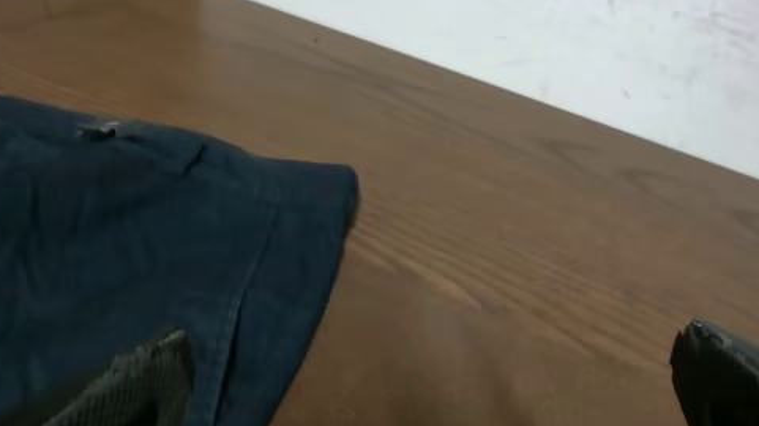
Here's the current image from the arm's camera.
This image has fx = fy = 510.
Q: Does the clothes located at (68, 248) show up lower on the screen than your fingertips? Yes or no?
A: no
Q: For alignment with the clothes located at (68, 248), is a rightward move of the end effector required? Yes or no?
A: no
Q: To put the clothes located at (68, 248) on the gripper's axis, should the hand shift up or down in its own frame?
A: down
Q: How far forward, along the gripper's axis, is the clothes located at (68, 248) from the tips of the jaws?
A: around 0.158 meters
